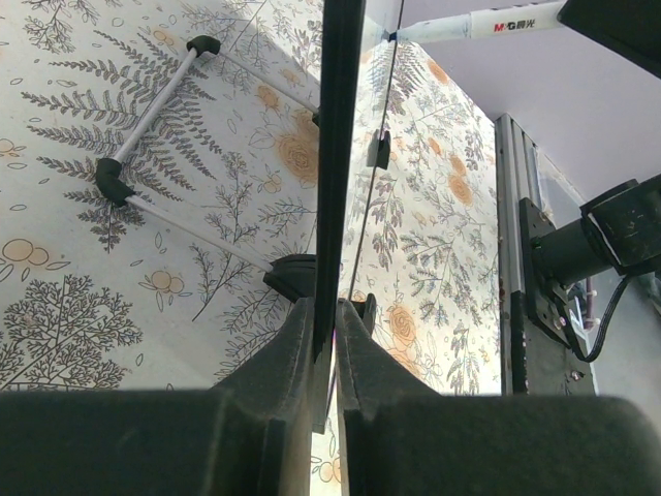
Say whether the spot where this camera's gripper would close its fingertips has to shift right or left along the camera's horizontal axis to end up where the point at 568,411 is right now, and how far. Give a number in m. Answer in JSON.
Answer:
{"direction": "right", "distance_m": 0.019}

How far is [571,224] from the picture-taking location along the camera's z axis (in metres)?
0.487

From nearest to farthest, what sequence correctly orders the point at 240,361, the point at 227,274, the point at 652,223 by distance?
the point at 240,361 < the point at 227,274 < the point at 652,223

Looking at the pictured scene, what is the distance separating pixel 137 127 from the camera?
25.1 centimetres

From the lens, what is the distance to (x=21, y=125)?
0.213 m

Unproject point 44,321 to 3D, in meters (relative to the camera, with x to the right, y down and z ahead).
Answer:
(-0.117, 0.030, 0.181)

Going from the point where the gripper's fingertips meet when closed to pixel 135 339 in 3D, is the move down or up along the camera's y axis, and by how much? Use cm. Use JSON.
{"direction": "down", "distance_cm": 2.1}

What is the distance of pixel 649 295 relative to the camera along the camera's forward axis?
0.763 meters

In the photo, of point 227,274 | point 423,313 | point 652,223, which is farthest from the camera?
point 652,223

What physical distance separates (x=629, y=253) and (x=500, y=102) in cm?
37.4

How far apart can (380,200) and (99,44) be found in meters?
0.229

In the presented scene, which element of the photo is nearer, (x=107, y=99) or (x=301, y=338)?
(x=301, y=338)

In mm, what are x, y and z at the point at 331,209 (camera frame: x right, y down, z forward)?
(0, -8, 93)

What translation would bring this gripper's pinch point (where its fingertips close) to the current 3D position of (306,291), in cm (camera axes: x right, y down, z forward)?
(-1.3, 0.5, 11.0)

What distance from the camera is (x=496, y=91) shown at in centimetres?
69.7

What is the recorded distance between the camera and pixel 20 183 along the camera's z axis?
0.657 feet

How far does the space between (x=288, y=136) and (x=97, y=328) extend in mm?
203

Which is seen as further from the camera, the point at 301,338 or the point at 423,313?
the point at 423,313

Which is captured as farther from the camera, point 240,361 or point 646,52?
point 240,361

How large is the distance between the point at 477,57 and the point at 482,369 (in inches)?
19.72

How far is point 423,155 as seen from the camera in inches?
18.65

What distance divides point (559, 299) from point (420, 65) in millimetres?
347

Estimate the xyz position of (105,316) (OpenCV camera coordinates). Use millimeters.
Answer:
(-100, 31, 197)

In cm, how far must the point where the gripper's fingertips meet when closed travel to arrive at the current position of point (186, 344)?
9.8

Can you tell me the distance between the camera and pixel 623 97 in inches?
26.21

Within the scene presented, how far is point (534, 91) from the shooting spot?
2.250ft
